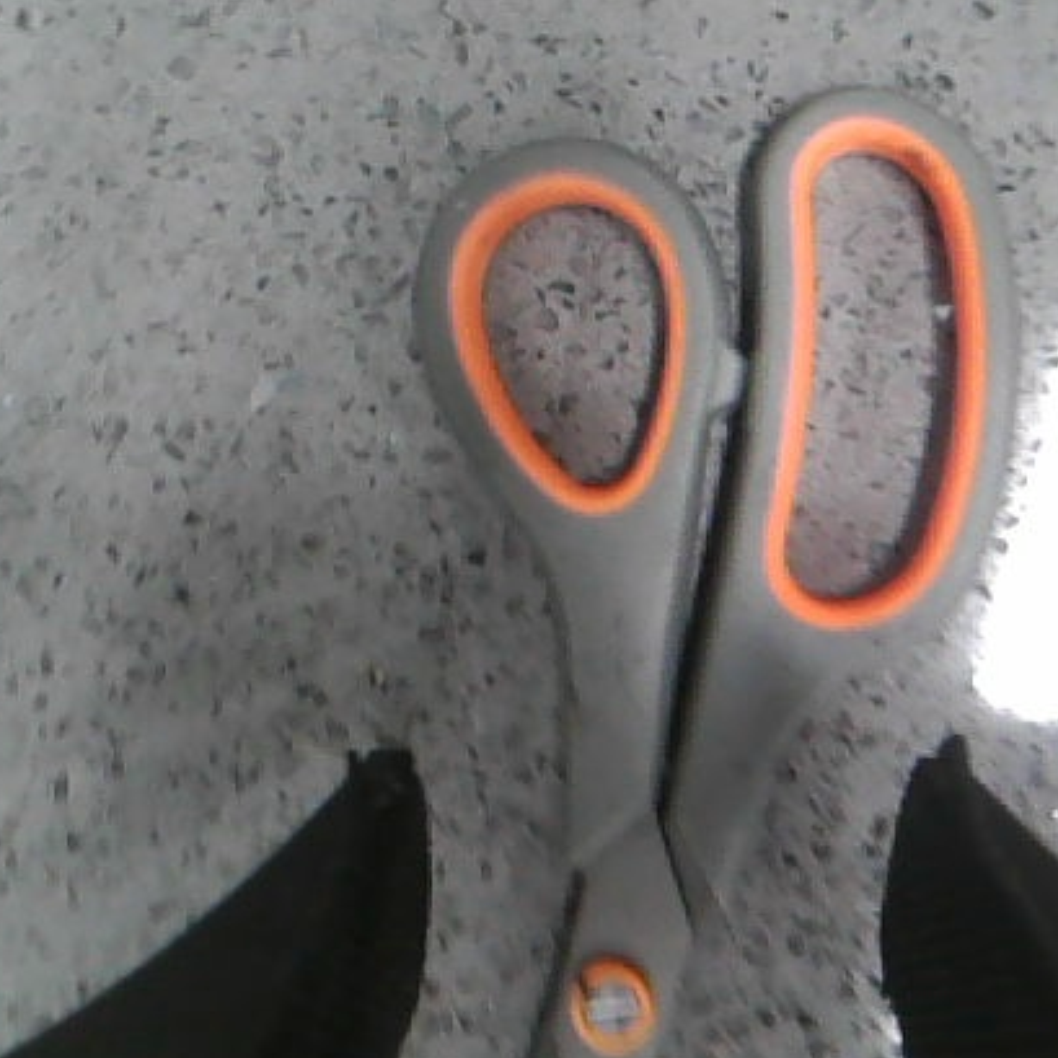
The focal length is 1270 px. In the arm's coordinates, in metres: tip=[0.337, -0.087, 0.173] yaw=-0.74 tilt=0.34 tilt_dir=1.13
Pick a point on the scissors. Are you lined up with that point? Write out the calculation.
Scissors: at (697, 671)
Spot straight below the gripper: (693, 727)
Error right in the image ≈ 0.000 m
Error up in the image ≈ 0.008 m
Image right, in the arm's axes = (cos(yaw), sin(yaw)) = (cos(-0.74), sin(-0.74)) = (0.738, -0.674)
Image up, in the arm's axes = (-sin(yaw), cos(yaw)) = (0.674, 0.738)
Move = error right × image right + error up × image up = 0.000 × (0.738, -0.674) + 0.008 × (0.674, 0.738) = (0.005, 0.006) m
Goal = tip + move = (0.337, -0.087) + (0.005, 0.006) = (0.342, -0.081) m
Length of the move = √(0.005² + 0.006²) = 0.008 m
Lined up (within 0.02 m)? 0.008 < 0.02, so yes
